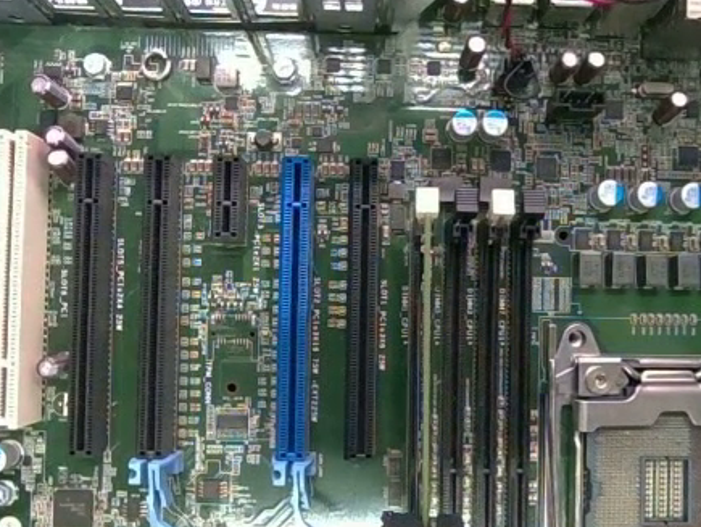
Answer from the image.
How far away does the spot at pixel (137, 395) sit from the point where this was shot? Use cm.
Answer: 19.8 cm, roughly.
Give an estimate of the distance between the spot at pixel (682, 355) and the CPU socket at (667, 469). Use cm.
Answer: The distance is about 3.6 cm.
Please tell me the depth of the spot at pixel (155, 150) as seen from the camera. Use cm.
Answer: Around 20.5 cm.
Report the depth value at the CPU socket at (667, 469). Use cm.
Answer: That's 18.9 cm.
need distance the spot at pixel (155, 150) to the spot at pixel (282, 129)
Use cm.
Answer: ~4.0 cm
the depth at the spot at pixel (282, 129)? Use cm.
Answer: It's 20.4 cm away.
